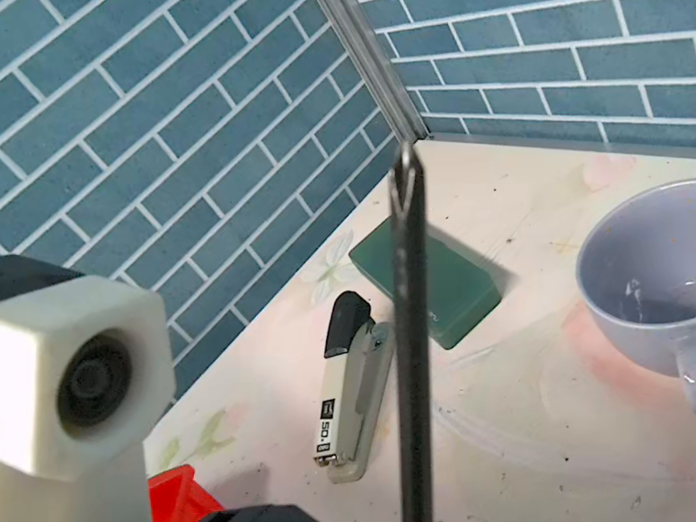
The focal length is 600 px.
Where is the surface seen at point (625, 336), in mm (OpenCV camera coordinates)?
(163, 42, 336)

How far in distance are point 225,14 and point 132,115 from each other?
15.5cm

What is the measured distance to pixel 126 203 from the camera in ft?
2.330

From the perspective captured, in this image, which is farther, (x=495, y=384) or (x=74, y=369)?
(x=495, y=384)

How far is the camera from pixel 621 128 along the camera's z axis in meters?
0.598

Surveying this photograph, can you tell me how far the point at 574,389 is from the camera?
41.9 centimetres

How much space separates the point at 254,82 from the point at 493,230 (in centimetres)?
35.3

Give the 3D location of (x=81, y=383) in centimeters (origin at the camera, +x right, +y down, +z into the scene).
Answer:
(-5.1, 2.3, 12.3)

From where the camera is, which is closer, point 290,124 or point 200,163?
point 200,163

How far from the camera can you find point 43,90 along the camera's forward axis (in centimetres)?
65.1

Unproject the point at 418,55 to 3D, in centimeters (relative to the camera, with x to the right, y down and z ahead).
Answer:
(9.5, -24.1, 76.9)

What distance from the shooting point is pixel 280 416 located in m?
0.593

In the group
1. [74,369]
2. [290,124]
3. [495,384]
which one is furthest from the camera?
[290,124]

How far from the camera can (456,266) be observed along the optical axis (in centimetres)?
55.5

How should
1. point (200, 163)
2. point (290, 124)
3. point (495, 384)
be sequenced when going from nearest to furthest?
point (495, 384), point (200, 163), point (290, 124)

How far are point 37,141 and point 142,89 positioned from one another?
0.386 ft

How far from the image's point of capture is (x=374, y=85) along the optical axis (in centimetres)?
83.8

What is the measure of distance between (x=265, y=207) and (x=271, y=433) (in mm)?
307

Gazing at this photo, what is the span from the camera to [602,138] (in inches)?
24.76

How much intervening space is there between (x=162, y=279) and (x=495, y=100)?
0.444 meters

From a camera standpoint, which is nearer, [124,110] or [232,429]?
[232,429]

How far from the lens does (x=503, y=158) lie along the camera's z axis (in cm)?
67.8

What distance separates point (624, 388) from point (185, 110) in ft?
1.820
